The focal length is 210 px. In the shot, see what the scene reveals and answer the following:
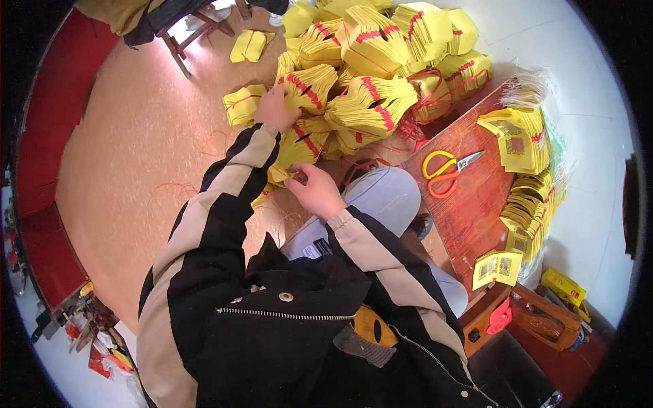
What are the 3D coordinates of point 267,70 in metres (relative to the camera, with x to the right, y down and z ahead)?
(-0.240, -0.607, 0.768)

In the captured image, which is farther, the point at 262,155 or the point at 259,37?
the point at 259,37

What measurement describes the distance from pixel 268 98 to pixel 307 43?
8.02 inches

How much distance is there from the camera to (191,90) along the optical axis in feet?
2.435

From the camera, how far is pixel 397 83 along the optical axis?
14.30 inches

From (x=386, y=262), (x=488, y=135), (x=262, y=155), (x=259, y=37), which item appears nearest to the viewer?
(x=386, y=262)

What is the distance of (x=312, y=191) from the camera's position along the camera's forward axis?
1.261 ft

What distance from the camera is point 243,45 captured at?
2.053 feet

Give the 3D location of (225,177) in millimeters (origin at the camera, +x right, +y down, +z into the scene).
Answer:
(-169, -51, 343)

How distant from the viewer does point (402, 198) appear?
1.298 feet

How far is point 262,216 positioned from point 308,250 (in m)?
0.535

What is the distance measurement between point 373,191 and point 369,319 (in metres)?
0.243

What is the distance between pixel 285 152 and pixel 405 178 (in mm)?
305

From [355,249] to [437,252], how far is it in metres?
0.921

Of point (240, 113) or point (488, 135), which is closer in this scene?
point (488, 135)

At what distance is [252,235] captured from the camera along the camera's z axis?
0.935 meters

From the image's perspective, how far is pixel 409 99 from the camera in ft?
1.201

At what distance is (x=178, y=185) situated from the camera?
0.856m

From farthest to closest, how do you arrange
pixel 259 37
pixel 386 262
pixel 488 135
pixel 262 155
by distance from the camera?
pixel 259 37
pixel 488 135
pixel 262 155
pixel 386 262

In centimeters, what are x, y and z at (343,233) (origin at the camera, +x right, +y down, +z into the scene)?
(3.9, 4.6, 34.8)

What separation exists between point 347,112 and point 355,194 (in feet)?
0.548

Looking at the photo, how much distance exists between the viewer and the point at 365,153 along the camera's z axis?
879 mm

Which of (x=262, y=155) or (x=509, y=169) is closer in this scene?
(x=262, y=155)
